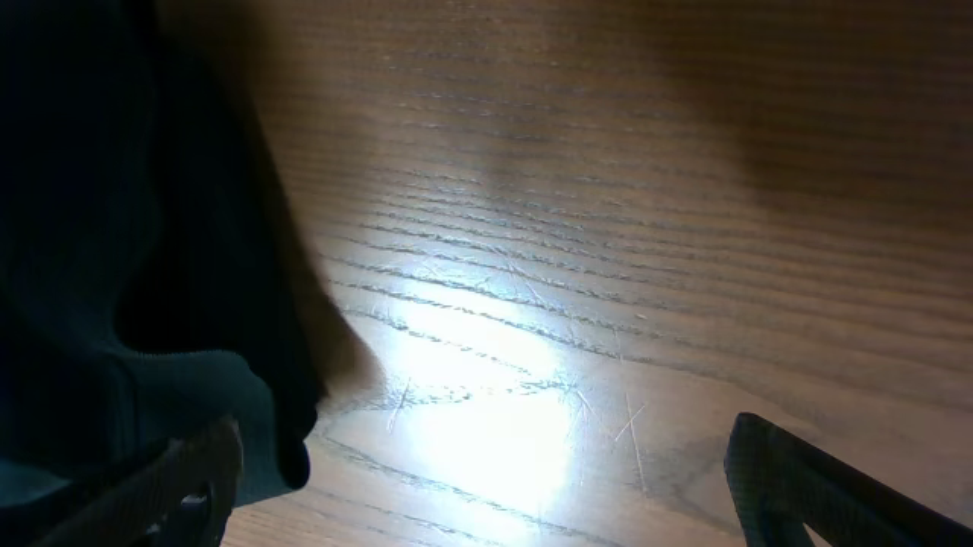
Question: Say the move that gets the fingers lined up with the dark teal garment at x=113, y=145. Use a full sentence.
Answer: The alignment correction needed for the dark teal garment at x=113, y=145 in the gripper's own frame is 125 mm to the left and 42 mm up.

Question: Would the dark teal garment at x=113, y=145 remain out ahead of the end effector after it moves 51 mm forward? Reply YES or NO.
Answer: YES

